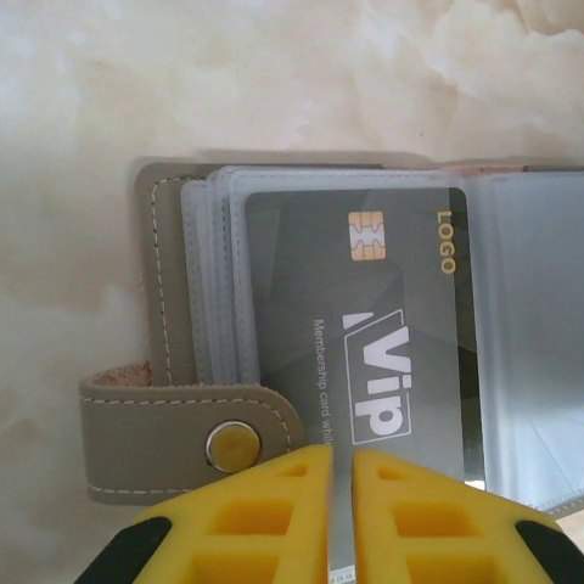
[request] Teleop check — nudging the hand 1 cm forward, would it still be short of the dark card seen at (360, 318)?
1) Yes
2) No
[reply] 1
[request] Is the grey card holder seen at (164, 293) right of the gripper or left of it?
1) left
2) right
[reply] 1
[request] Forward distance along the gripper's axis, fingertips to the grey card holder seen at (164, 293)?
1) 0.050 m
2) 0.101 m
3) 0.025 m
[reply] 3
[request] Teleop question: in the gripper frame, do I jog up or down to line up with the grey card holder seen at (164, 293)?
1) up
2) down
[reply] 1
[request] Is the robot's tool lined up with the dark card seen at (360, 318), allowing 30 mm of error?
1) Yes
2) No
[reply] 1
